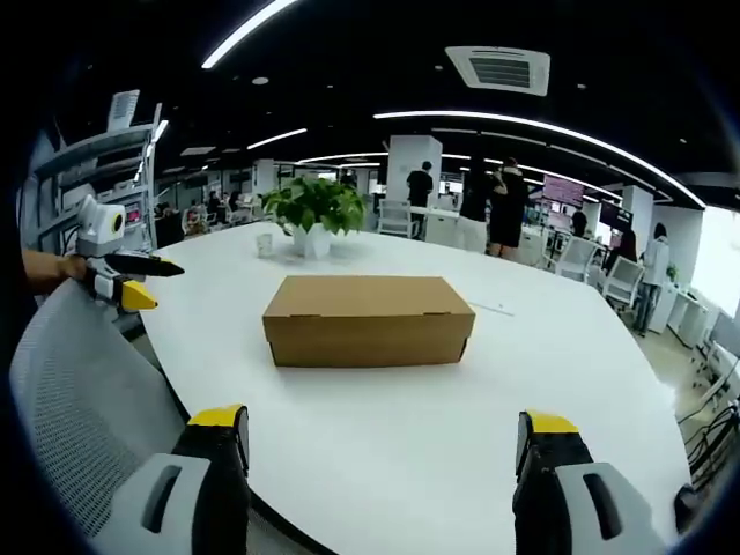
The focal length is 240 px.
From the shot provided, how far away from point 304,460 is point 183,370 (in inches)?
10.16

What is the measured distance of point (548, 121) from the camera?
8.296 feet

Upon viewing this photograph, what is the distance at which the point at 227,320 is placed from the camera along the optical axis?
437 mm

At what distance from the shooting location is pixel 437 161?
5368mm

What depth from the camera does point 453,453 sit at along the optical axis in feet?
0.72

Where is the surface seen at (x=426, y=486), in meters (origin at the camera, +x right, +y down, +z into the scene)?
(0.045, 0.188, 0.185)

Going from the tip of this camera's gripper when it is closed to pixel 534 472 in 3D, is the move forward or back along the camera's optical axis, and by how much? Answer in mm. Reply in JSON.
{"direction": "back", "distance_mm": 77}

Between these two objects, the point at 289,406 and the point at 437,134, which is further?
the point at 437,134

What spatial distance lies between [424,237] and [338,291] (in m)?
3.21

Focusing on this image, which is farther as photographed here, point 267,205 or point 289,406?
point 267,205

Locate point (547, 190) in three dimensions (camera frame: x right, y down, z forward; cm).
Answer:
(228.4, -145.2, 254.1)

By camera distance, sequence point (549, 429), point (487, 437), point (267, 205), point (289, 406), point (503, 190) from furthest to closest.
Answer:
point (503, 190)
point (267, 205)
point (289, 406)
point (487, 437)
point (549, 429)

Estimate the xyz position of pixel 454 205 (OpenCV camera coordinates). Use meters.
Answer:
(1.739, -2.121, 5.236)

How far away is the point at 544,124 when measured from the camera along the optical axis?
260.1 cm

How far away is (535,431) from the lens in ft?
0.24

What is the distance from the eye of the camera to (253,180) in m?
5.33

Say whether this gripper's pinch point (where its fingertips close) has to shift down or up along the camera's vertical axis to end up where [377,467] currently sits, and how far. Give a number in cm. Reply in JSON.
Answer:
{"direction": "down", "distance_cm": 12.0}

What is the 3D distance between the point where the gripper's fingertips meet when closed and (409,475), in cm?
14.5

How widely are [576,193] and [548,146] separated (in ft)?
8.87

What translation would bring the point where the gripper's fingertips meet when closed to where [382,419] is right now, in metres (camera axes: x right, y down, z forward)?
(-0.009, 0.092, 0.140)

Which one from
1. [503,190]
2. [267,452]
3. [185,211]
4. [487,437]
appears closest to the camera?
[267,452]

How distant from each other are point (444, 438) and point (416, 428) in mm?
36

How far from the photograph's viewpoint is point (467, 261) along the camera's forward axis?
3.088ft

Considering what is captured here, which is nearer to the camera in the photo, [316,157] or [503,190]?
[503,190]

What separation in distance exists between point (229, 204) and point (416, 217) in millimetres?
4808

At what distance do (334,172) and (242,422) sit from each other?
6455mm

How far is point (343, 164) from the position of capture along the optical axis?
5.50 meters
